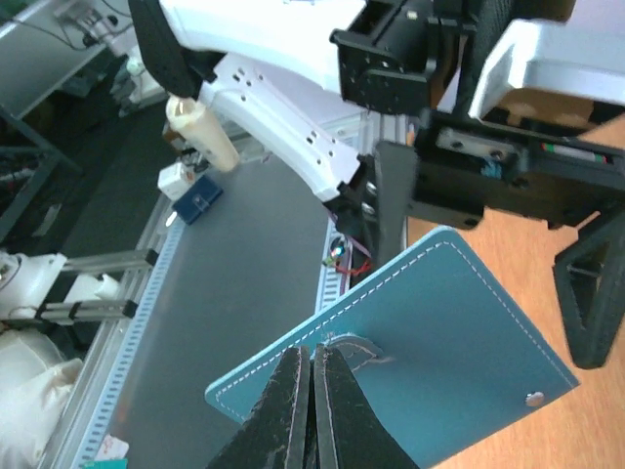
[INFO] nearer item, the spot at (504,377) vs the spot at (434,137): the spot at (504,377)
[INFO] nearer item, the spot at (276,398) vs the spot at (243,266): the spot at (276,398)
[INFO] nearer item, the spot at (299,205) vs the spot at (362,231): the spot at (362,231)
